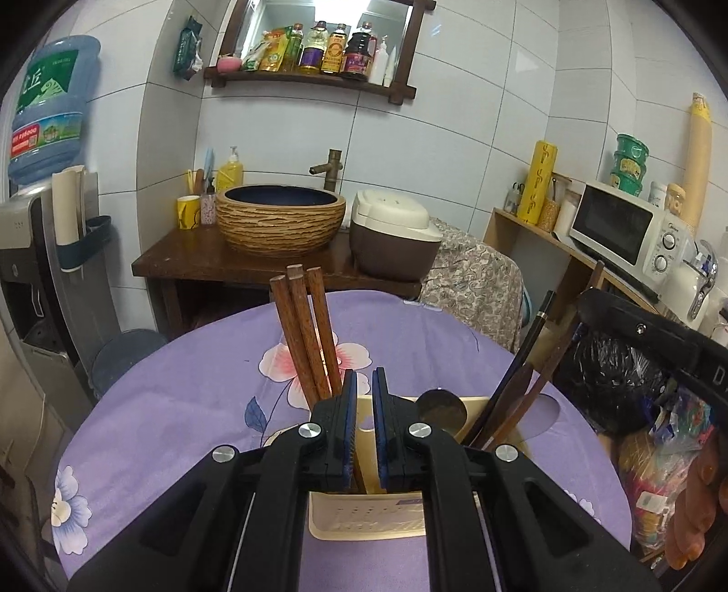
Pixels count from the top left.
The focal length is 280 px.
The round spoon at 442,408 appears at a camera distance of 16cm.
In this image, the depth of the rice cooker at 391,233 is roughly 61cm.
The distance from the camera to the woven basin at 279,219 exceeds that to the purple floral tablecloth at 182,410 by 34cm.
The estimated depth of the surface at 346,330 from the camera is 47cm.
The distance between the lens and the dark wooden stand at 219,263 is 62cm.
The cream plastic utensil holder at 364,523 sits 16cm from the camera.
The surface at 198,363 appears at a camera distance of 34cm.
